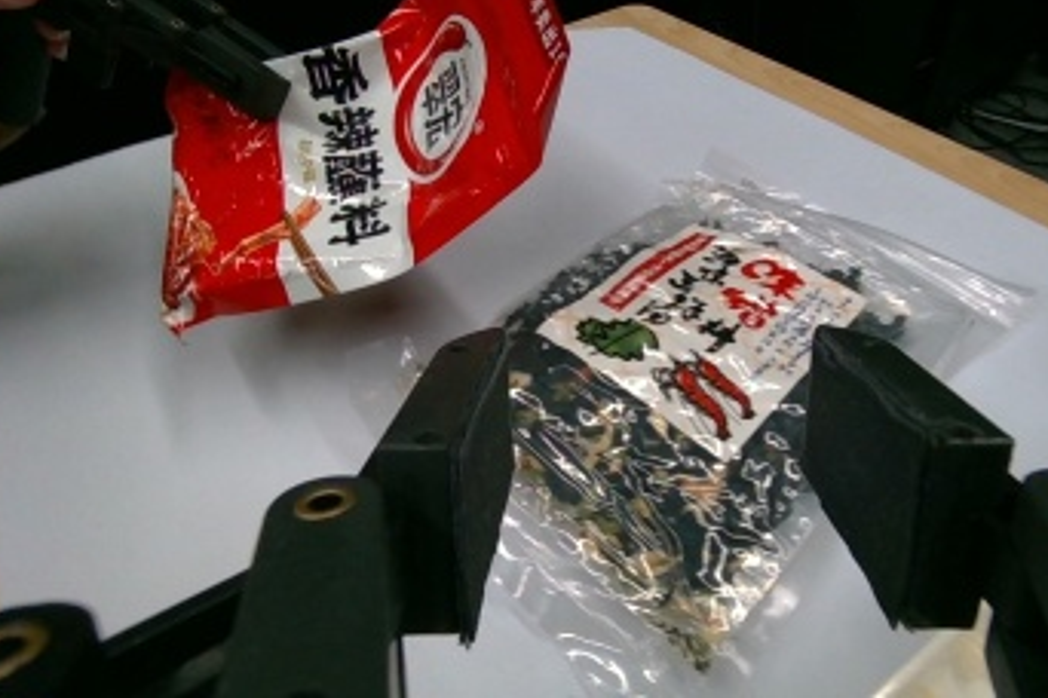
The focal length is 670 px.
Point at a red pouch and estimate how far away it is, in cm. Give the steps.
Pixel: (326, 194)
Edge pixels: (170, 224), (568, 54)
Apparent size = √((568 - 170)² + (224 - 54)²) = 433 px
True size ≈ 18.7 cm
Depth = focal length × true size / apparent size = 670 × 18.7 / 433 = 28.9 cm
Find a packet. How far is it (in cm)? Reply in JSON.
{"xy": [663, 512], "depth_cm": 23.7}
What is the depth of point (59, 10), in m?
0.265
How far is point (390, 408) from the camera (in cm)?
29.7
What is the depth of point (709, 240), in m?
0.342
